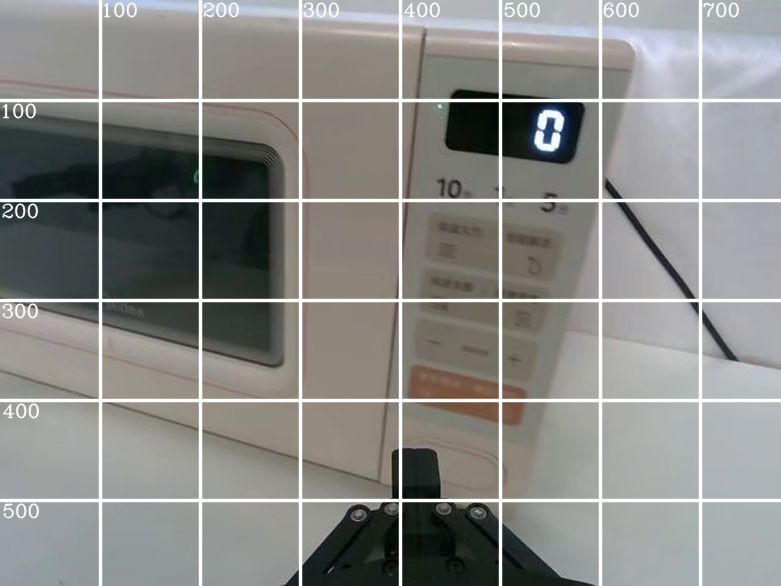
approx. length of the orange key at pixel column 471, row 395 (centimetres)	6
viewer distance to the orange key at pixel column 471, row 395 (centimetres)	26
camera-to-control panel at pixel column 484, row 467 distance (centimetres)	28
